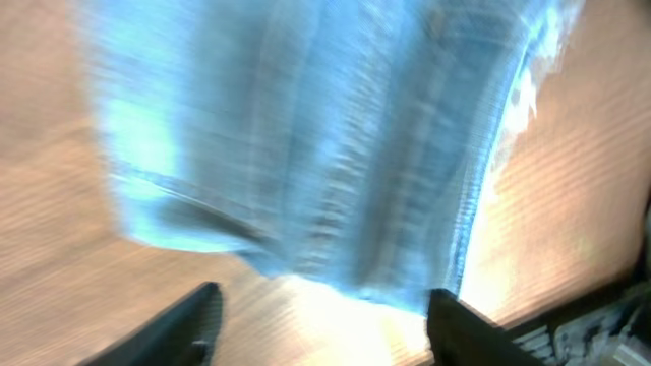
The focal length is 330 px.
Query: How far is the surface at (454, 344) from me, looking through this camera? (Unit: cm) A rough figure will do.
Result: ~8 cm
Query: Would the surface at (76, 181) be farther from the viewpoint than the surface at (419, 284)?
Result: no
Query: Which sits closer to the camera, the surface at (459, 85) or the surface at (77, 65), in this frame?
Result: the surface at (77, 65)
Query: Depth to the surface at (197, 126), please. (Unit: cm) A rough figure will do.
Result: ~22 cm
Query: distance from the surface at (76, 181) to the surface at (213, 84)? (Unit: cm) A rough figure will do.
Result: ~12 cm
